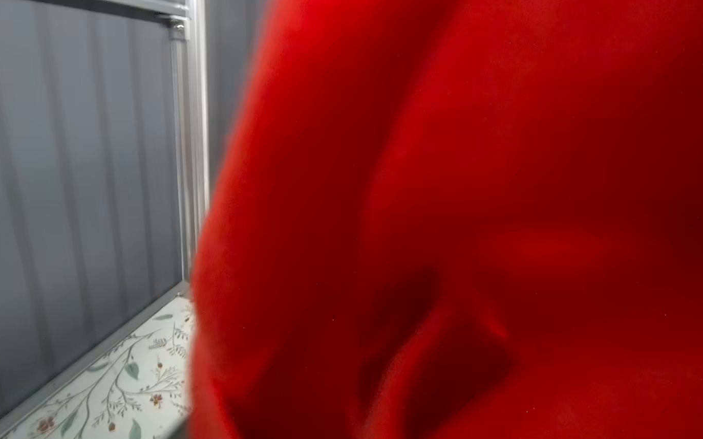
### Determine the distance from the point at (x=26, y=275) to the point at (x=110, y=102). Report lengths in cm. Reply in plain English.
The point at (x=26, y=275) and the point at (x=110, y=102) are 22.0 cm apart.

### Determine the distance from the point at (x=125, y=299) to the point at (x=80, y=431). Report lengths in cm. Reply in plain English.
The point at (x=125, y=299) and the point at (x=80, y=431) are 19.9 cm apart.

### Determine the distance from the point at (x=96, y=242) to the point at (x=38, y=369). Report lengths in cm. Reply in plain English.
The point at (x=96, y=242) and the point at (x=38, y=369) are 15.9 cm apart.

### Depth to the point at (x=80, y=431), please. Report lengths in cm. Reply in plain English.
The camera sees the point at (x=80, y=431) at a depth of 41.2 cm.

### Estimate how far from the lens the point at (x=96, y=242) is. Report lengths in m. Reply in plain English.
From the viewpoint of this photo, the point at (x=96, y=242) is 0.494 m away.

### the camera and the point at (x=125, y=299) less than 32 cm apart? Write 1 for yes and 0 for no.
0

